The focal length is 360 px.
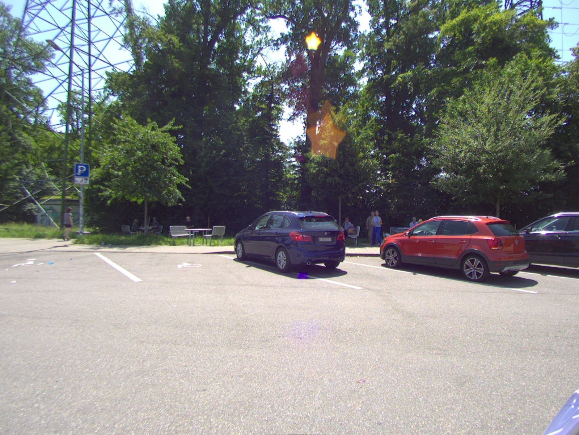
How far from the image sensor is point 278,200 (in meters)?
29.5

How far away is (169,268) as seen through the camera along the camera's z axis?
9.76 m

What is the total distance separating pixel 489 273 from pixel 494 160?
10.1m

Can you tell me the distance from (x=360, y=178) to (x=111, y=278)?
12827 millimetres

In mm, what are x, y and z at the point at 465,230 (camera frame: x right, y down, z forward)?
(4244, 304, 8547)

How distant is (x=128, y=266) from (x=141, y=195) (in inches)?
326

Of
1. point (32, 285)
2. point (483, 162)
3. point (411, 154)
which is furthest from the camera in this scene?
point (411, 154)

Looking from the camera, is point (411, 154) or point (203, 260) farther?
point (411, 154)

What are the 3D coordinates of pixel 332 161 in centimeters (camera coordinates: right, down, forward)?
(213, -267, 1757)

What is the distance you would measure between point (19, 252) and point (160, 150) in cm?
820

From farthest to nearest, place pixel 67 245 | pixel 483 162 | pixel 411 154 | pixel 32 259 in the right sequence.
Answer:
1. pixel 411 154
2. pixel 483 162
3. pixel 67 245
4. pixel 32 259

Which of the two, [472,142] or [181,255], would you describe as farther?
[472,142]

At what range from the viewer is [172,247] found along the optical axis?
1551 cm

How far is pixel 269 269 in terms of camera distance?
9.65 metres

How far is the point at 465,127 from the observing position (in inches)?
681

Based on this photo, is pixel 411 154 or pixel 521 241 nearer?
pixel 521 241

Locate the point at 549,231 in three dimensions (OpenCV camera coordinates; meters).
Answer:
(6.94, 0.37, 9.42)

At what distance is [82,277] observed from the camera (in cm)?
838

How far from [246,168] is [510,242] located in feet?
73.8

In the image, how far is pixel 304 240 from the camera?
890 cm

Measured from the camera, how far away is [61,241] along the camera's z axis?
716 inches

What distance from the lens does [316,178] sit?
18666 mm

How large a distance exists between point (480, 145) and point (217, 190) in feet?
55.5
